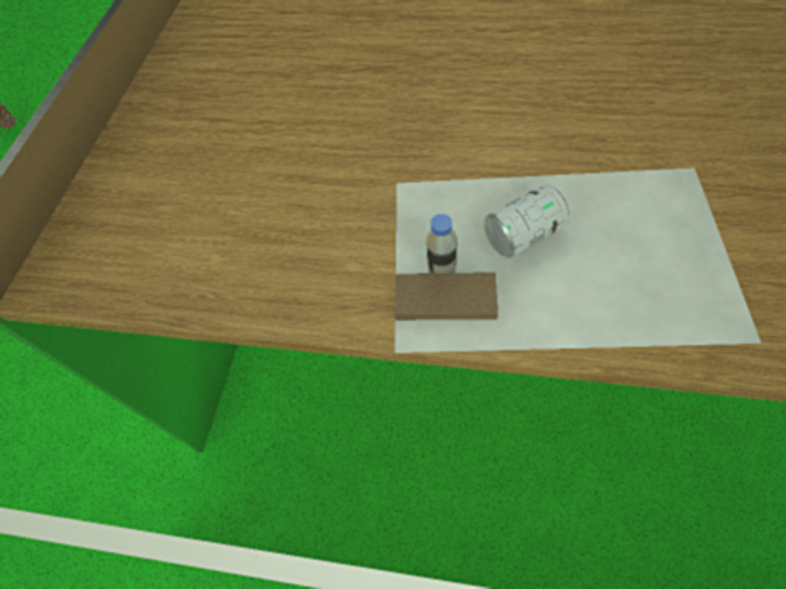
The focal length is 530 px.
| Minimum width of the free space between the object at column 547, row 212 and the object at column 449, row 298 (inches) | 1.3 |
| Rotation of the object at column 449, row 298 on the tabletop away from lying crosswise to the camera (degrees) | 2 |
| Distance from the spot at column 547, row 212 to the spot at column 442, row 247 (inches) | 6.7 |
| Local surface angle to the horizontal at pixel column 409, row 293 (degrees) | 0 |
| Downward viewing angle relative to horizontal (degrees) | 59 |
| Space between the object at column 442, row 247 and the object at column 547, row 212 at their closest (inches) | 2.5 |
